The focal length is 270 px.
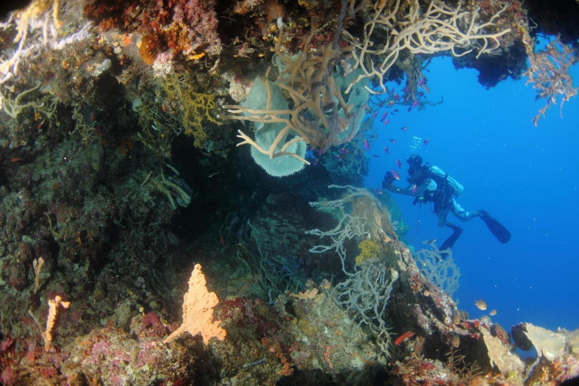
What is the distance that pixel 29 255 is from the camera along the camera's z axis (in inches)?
148

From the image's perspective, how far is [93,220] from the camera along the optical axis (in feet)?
13.5

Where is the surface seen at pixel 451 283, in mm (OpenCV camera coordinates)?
(3641, 2037, 6148)

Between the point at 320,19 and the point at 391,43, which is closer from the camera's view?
the point at 320,19

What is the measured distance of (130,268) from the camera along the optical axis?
13.8 feet

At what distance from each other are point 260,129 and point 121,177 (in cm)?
277

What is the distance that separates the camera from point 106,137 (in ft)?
14.2

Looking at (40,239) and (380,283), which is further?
(380,283)

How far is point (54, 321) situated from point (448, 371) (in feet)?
16.7

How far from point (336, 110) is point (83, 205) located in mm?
4037

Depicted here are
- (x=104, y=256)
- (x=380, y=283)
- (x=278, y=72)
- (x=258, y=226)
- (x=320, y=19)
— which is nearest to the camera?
(x=320, y=19)

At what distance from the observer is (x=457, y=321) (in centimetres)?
425

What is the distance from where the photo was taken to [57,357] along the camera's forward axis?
323cm

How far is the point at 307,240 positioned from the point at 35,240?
4.53 m

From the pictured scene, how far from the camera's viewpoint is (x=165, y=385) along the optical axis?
2.81 m

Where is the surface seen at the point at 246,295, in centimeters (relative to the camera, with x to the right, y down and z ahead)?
(-68, 165, 438)

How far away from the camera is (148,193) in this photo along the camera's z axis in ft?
15.2

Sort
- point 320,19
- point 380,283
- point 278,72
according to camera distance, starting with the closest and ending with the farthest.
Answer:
point 320,19
point 278,72
point 380,283

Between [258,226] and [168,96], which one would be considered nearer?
[168,96]

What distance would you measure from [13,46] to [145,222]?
9.13 feet

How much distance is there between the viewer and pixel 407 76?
19.6ft

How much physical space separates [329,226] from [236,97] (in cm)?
362

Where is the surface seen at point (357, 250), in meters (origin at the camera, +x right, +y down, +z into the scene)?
(1.50, 1.27, 6.05)
